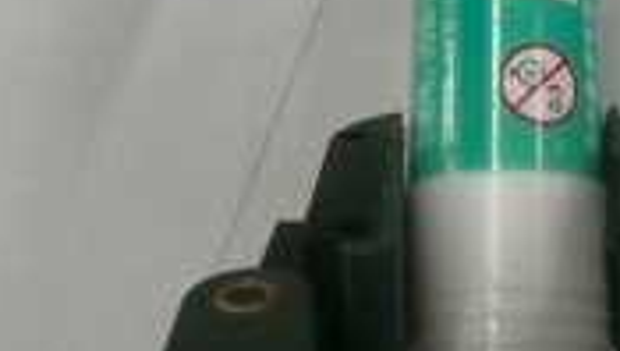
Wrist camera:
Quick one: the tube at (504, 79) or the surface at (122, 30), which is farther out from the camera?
surface at (122, 30)
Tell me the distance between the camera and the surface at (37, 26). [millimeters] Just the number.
183
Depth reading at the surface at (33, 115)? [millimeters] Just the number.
176
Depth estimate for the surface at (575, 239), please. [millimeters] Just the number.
79
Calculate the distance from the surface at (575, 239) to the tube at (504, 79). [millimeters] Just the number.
19
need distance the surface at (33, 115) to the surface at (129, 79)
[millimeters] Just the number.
21
